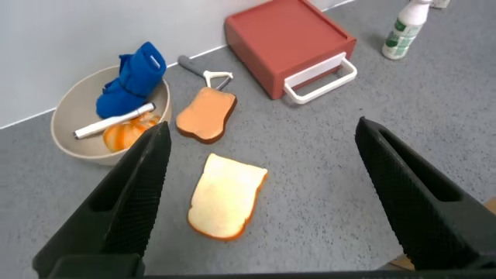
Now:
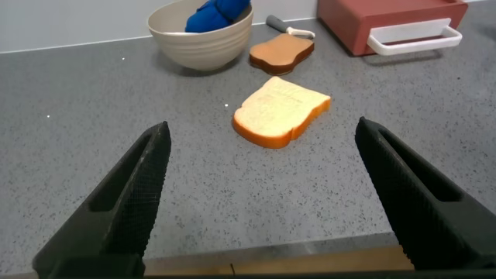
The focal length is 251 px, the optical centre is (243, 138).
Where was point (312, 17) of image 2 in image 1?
[223, 45]
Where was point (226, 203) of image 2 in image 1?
out of view
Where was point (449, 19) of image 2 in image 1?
[344, 53]
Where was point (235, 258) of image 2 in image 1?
out of view
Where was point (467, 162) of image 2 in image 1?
[376, 205]
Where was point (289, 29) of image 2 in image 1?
[206, 73]
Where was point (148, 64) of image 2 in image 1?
[68, 159]
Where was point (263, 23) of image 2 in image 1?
[176, 64]
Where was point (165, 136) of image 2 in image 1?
on the gripper
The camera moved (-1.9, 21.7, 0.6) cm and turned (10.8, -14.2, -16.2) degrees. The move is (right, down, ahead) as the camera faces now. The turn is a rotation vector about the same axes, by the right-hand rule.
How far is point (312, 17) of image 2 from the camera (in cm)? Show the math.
In image 1: (223, 45)
Lens distortion: small
With the camera's turn undone = (223, 45) rotated by (-10.8, 14.2, 16.2) degrees = (304, 101)
Disparity in y = 101 - 17 = 84 px
Pixels from centre = 101 - 138 = -37 px
Depth = (focal length * move down - pixels from centre * move ahead) / disparity = (251 * 21.7 - (-37) * 0.6) / 84 = (5446.7 - (-22.2)) / 84 = 5468.9 / 84 = 65.1 cm
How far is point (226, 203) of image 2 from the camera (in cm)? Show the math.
In image 1: out of view, so can't triangulate
Depth by eye ≈ 28.9 cm
